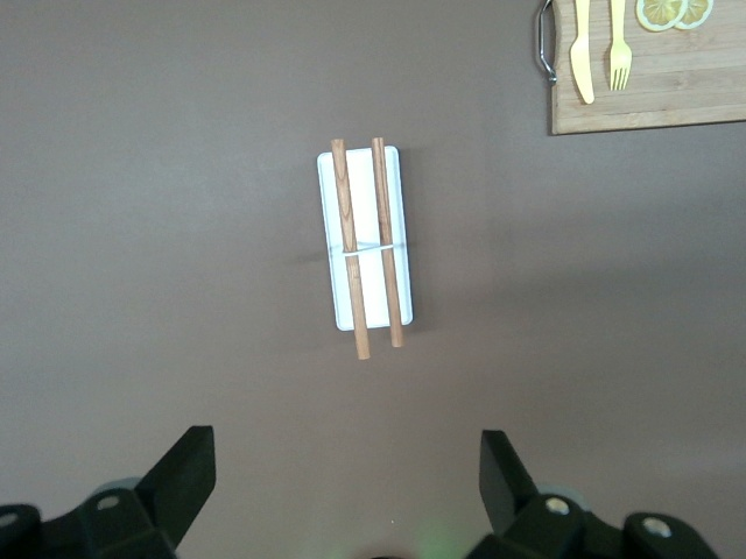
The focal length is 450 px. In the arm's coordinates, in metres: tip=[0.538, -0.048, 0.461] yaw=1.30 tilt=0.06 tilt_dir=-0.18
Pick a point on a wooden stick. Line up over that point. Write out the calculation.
Wooden stick: pixel (338, 144)
Spot straight below the gripper: (366, 285)
Gap right in the picture ≈ -0.025 m
Gap up in the picture ≈ 0.160 m
Picture right, in the arm's axes = (cos(yaw), sin(yaw)) = (cos(1.30), sin(1.30)) = (0.267, 0.964)
Picture up, in the arm's axes = (-sin(yaw), cos(yaw)) = (-0.964, 0.267)
Move = gap right * picture right + gap up * picture up = -0.025 * (0.267, 0.964) + 0.160 * (-0.964, 0.267) = (-0.161, 0.019) m
Target = tip + move = (0.538, -0.048) + (-0.161, 0.019) = (0.377, -0.029) m
Distance to move = sqrt((-0.161)^2 + 0.019^2) = 0.162 m
Lined up to begin with (within 0.02 m)? 0.162 >= 0.02, so no
